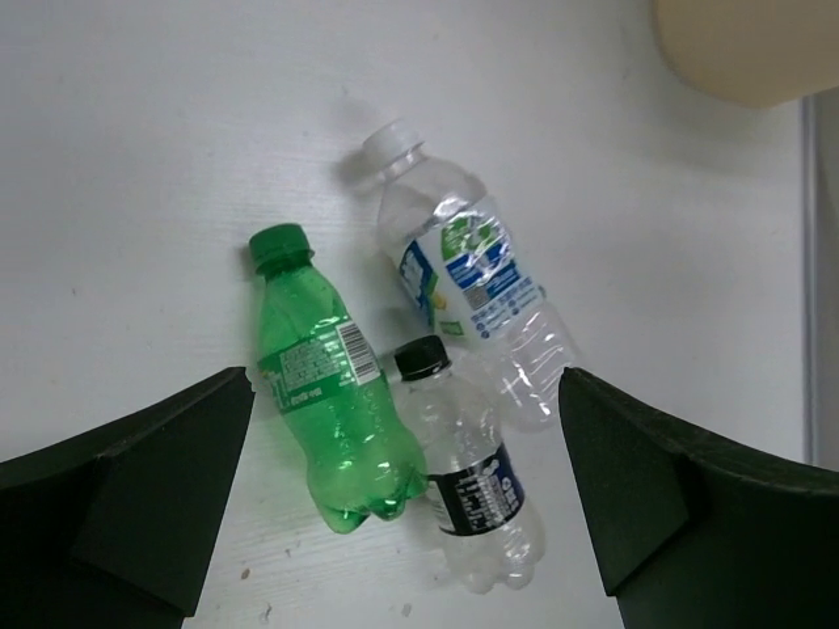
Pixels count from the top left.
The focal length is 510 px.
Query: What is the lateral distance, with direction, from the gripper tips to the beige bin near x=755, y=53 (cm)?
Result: right by 26.7 cm
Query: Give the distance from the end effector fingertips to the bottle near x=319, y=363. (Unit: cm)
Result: 10.3 cm
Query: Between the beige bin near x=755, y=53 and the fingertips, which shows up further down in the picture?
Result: the fingertips
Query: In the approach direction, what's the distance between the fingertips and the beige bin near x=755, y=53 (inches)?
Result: 13.0 in
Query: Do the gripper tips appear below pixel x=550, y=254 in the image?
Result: yes
